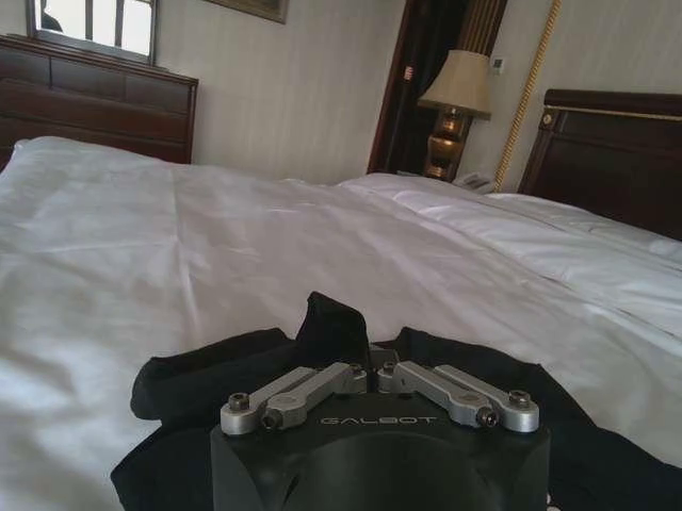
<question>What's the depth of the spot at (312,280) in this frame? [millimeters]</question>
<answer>627 mm</answer>
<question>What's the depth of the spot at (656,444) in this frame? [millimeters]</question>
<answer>432 mm</answer>
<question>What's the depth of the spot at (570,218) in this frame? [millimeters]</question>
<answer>1626 mm</answer>
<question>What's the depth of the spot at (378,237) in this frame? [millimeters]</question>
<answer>902 mm</answer>
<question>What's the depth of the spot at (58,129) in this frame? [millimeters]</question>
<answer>2361 mm</answer>
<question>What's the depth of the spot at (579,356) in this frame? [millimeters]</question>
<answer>607 mm</answer>
